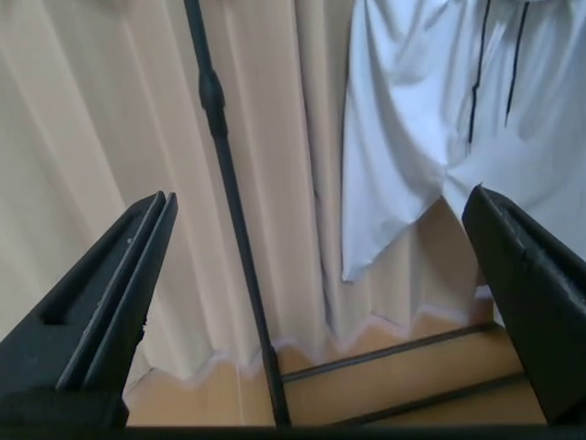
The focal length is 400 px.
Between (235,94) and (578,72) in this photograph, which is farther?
(235,94)

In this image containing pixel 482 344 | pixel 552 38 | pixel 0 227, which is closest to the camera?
pixel 552 38

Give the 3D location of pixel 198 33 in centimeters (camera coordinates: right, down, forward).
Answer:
(-12.5, -24.5, 52.0)

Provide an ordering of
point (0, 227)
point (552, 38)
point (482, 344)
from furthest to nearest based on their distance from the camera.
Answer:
point (482, 344), point (0, 227), point (552, 38)

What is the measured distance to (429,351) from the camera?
1128 millimetres

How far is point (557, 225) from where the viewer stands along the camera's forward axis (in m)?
0.69

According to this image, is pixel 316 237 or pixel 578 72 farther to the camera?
pixel 316 237

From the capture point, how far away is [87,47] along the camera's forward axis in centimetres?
65.0

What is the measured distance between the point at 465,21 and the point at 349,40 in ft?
0.69

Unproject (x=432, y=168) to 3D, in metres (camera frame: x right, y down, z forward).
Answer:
(0.260, -0.097, 0.745)

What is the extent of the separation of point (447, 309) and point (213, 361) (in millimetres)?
720

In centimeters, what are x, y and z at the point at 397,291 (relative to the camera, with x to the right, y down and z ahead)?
(29.0, 19.9, 111.5)

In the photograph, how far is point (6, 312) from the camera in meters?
0.92

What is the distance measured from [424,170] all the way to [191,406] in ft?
2.87

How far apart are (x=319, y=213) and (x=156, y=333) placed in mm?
539

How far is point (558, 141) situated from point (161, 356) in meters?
1.06

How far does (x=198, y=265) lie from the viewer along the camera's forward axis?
0.98 metres

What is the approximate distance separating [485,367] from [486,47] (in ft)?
2.75

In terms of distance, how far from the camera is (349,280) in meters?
1.04

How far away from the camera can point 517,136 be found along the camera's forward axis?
0.67 meters

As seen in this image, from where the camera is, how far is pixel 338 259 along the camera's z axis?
1.01 m

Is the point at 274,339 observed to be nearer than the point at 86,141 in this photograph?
No

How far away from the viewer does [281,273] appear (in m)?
1.06
